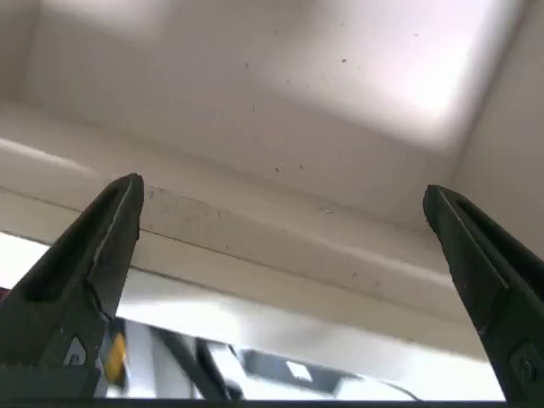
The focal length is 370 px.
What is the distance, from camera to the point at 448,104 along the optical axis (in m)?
0.280

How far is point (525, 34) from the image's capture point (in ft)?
0.856

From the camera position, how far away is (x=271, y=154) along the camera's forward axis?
27.3 cm

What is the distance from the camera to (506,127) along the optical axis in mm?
253

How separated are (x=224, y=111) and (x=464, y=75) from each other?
177 mm

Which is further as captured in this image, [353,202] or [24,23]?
[353,202]

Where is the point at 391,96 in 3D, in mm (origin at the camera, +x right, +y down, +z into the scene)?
(87, -78, 273)

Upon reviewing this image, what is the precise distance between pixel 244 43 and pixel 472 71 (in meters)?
0.168

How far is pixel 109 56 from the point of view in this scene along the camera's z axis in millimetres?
243

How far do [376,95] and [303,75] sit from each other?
0.185 ft

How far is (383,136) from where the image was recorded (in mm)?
280

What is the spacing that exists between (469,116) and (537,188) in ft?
0.292

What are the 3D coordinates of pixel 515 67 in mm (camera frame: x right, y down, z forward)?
(169, -95, 261)

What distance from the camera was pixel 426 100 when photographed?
277mm

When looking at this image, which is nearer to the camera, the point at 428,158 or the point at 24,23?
the point at 24,23

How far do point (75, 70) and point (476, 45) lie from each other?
0.282m

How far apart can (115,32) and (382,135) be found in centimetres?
20.0

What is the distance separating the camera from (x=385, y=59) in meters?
0.266

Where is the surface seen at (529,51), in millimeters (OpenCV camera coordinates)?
(173, -103, 253)

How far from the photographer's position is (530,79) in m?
0.244
